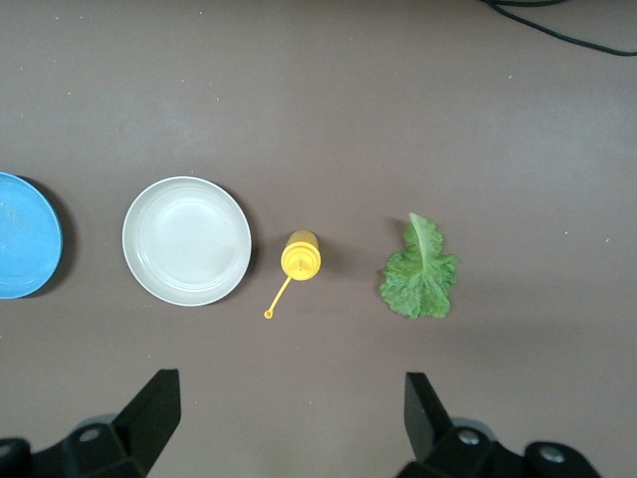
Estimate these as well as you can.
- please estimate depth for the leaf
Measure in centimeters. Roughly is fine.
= 58
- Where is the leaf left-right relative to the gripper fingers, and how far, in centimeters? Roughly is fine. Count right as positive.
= 16
